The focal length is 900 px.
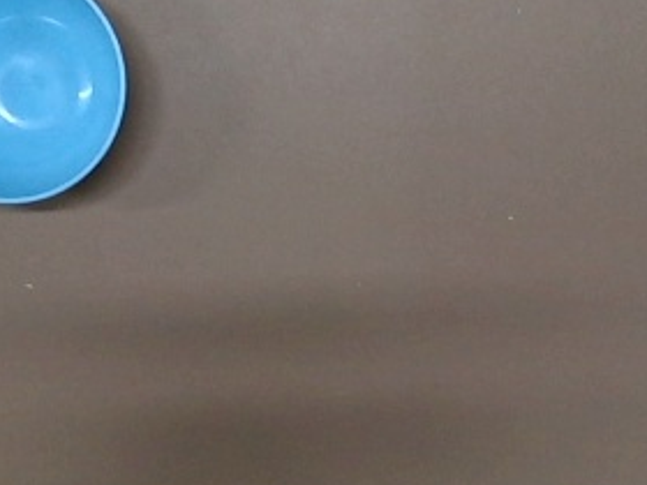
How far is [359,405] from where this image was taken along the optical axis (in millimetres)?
563

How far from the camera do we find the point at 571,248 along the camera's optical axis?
55.5cm

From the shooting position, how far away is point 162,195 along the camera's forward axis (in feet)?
1.780

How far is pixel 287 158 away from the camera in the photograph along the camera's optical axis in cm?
54.2

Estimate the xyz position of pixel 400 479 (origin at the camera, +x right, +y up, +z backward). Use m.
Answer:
(0.049, -0.149, -0.570)

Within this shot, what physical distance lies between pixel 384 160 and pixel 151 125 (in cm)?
14.3

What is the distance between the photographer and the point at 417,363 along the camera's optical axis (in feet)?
1.841

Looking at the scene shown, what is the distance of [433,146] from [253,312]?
150 mm

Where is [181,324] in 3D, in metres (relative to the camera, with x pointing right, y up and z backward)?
(-0.088, -0.050, -0.553)

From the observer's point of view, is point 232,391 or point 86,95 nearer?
point 86,95

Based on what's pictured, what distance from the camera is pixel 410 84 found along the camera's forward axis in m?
0.539

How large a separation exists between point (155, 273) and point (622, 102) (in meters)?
0.302

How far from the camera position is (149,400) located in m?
0.559

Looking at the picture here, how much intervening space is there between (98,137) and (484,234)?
23.9cm

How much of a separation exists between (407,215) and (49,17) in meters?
0.242

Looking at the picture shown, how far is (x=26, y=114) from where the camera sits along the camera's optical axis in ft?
1.727

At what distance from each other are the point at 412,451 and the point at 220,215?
7.52 inches

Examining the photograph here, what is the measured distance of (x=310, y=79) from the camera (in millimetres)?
537

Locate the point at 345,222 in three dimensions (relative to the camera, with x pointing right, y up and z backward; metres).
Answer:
(0.013, 0.012, -0.548)
